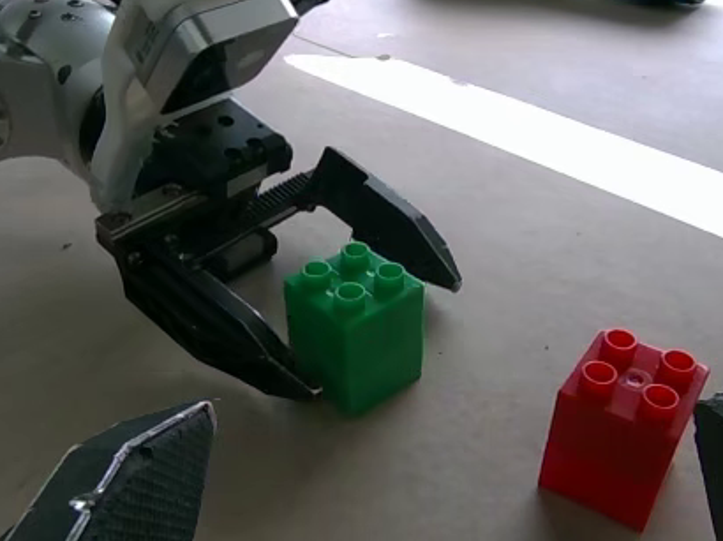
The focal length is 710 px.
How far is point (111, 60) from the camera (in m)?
0.212
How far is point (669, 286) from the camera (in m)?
0.272
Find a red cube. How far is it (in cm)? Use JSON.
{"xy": [625, 404], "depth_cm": 17.5}
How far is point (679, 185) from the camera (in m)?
0.333
